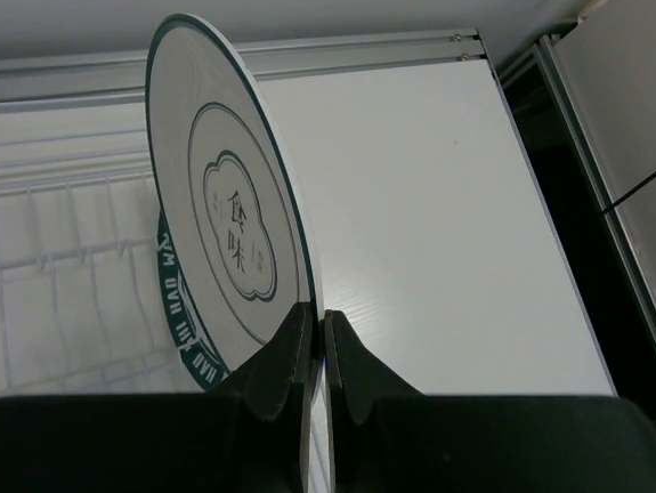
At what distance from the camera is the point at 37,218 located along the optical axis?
1.238 feet

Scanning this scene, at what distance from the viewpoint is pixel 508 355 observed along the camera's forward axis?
0.494 meters

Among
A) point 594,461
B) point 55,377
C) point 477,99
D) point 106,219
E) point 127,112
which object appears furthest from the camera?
point 477,99

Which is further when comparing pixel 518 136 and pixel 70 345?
pixel 518 136

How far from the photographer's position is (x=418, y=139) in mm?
529

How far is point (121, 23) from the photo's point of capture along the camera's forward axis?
1.379 feet

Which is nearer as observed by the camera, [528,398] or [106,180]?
[528,398]

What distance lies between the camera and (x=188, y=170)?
0.206 m

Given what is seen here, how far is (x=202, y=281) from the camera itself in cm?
24.1

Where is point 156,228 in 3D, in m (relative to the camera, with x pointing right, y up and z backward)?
(-0.157, 0.016, -0.408)

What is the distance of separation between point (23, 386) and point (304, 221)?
0.336 metres

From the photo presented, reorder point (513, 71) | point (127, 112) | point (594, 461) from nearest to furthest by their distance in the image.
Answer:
point (594, 461)
point (127, 112)
point (513, 71)

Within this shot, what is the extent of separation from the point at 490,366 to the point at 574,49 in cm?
52.9

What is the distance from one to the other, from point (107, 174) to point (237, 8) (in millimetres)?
212

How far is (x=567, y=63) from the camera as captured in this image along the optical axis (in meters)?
0.713

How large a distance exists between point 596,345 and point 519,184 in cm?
21.8

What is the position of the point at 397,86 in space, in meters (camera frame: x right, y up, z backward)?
(0.083, 0.191, -0.539)

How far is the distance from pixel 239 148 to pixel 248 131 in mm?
12

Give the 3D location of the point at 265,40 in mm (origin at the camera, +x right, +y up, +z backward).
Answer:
(-72, 234, -511)

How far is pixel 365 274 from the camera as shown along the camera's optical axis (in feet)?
1.523

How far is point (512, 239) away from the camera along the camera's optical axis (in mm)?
537

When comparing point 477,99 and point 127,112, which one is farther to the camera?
point 477,99

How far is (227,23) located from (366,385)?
0.478 metres
